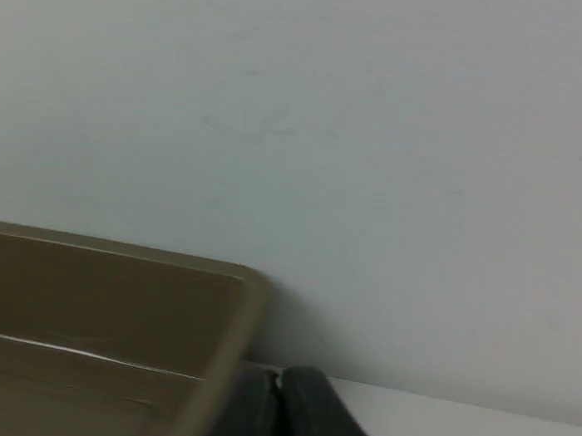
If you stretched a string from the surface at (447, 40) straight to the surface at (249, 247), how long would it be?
20.3 centimeters
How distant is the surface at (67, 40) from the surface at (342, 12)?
18.2 centimeters
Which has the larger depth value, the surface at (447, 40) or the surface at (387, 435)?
the surface at (387, 435)
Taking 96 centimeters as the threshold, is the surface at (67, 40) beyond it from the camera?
nope
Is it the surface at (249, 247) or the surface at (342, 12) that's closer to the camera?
the surface at (342, 12)
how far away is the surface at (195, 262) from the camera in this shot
52.7 centimeters
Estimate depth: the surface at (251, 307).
48.9 centimeters
